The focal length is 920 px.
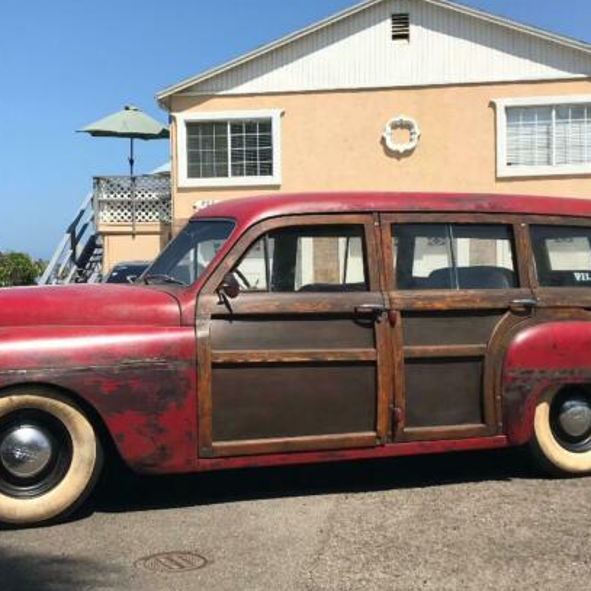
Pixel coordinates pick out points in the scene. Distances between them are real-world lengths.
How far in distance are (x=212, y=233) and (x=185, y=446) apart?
134 centimetres

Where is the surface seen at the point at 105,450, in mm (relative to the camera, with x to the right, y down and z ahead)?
(-1052, 859, 5025)

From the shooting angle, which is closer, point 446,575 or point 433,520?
point 446,575

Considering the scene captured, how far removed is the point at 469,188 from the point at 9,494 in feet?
54.4

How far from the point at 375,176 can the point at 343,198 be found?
1457cm

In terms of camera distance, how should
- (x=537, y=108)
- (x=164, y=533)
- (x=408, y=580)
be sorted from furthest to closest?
(x=537, y=108) → (x=164, y=533) → (x=408, y=580)

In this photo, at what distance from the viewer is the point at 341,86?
20.0 meters

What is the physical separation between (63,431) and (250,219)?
5.33 ft

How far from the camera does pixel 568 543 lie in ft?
15.0

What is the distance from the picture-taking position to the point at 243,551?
445 cm

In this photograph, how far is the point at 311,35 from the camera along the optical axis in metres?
20.0

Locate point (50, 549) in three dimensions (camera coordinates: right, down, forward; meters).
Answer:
(-1.20, 1.25, 4.44)

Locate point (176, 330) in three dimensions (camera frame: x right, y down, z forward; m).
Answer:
(-0.66, 0.19, 5.04)

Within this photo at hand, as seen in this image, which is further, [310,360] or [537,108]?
[537,108]

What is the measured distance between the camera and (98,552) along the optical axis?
4.40m

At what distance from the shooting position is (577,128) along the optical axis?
1965 cm

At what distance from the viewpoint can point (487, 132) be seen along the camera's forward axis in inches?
777

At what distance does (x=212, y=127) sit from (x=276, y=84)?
1697mm

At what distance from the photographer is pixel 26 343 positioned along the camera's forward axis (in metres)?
4.70

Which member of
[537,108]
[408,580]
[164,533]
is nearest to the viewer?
[408,580]

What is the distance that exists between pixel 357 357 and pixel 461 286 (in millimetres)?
886

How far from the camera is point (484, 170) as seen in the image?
1980cm

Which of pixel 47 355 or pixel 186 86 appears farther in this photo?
pixel 186 86
